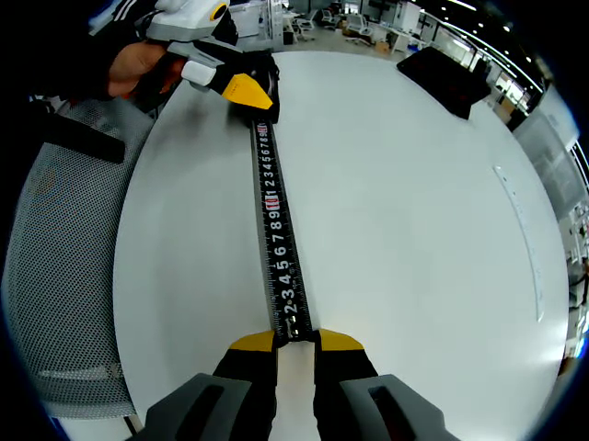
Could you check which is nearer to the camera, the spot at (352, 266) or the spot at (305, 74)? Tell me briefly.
the spot at (352, 266)
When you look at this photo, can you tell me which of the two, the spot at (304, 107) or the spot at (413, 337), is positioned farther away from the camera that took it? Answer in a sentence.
The spot at (304, 107) is further away.
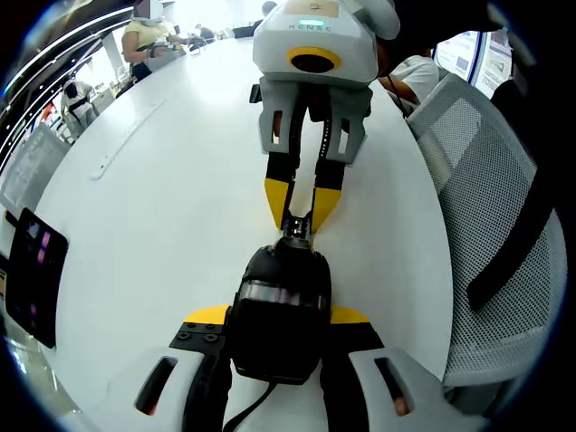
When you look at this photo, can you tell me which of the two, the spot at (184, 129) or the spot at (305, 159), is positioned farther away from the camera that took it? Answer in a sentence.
The spot at (184, 129) is further away.
